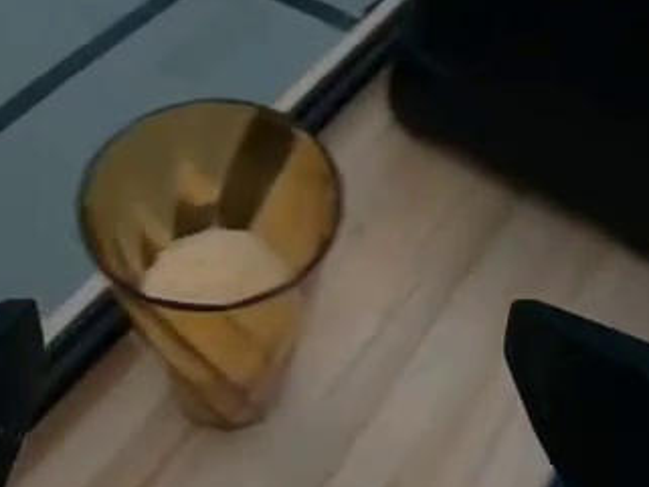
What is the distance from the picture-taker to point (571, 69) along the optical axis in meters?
0.361

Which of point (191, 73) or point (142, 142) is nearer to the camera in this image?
point (142, 142)

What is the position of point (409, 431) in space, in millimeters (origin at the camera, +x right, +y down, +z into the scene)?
(40, 92, 335)

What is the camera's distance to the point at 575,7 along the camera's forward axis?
336 mm

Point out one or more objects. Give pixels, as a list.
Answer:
- amber glass (211, 255)

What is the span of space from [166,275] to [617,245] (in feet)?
0.913

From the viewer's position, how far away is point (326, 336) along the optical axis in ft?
1.176

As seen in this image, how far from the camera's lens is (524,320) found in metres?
0.110

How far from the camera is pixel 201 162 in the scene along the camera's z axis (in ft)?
0.819

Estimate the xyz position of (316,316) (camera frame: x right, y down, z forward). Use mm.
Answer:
(-6, 40, 365)

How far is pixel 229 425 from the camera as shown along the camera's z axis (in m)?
0.322

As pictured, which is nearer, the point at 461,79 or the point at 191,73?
the point at 461,79

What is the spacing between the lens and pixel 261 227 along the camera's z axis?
269 millimetres

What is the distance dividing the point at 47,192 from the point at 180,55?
558mm

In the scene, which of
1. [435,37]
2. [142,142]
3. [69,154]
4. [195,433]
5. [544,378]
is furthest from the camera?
[69,154]

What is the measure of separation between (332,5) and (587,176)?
1.686 metres

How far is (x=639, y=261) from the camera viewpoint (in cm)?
40.6

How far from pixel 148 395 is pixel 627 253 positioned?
0.938ft
